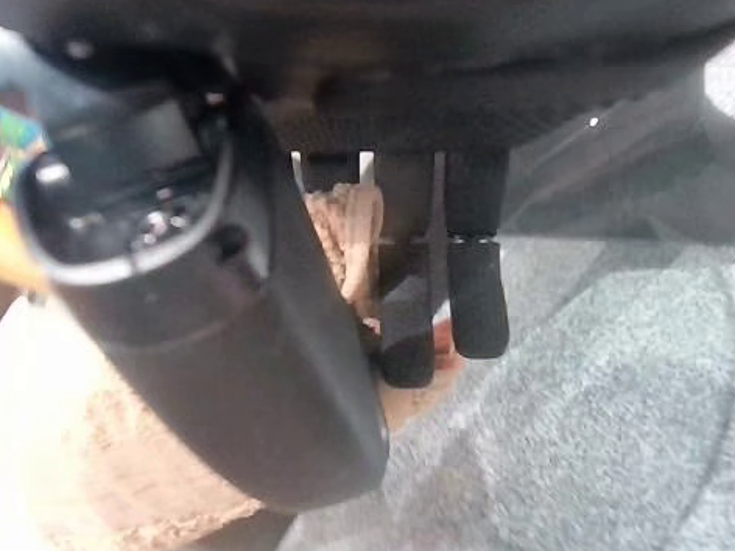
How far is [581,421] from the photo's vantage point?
0.444 meters

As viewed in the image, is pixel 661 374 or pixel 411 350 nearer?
pixel 411 350

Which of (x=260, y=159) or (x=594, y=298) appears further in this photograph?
(x=594, y=298)

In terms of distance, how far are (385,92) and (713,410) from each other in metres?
0.443

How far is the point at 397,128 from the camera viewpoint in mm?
73

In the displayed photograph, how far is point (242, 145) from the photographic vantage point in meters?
0.061

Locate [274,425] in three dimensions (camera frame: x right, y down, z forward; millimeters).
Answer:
(-16, 26, 79)

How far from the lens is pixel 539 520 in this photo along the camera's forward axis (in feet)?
1.423

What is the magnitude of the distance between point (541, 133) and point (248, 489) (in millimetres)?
83

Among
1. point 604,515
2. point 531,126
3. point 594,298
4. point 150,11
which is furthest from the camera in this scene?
point 594,298

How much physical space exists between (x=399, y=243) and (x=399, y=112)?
4.6cm

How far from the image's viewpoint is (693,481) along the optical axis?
1.207ft

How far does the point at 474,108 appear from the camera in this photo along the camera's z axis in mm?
64

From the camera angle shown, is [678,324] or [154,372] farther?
[678,324]

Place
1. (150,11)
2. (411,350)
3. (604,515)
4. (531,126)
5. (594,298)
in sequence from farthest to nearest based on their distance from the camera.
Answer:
(594,298) > (604,515) > (411,350) > (531,126) > (150,11)

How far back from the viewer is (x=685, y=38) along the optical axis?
0.175 ft

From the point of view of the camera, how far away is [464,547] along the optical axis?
1.545 ft

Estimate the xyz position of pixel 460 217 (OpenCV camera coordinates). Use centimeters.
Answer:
(2.2, -1.4, 11.1)

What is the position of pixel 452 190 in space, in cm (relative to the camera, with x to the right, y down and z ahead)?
(1.9, -1.9, 10.6)

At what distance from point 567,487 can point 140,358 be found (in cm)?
46.0

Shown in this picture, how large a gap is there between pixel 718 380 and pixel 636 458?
9.2 cm

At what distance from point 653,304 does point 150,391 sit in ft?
1.595

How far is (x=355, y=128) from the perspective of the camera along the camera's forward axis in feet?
0.241
